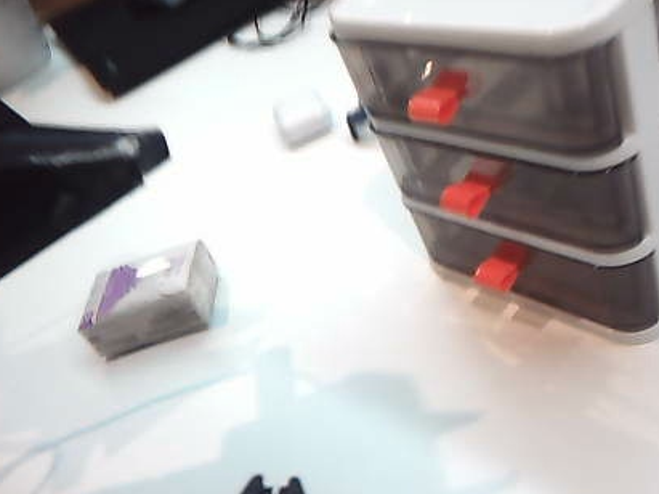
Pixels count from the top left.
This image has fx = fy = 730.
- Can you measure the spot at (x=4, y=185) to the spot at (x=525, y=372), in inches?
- ~9.0 inches
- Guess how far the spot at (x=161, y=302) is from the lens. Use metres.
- ~0.421 metres
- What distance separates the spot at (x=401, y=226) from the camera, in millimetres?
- ~441 millimetres
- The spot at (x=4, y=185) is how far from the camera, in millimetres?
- ~219 millimetres
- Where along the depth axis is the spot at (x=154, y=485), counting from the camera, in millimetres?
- ~362 millimetres
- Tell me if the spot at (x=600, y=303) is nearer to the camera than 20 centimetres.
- nope
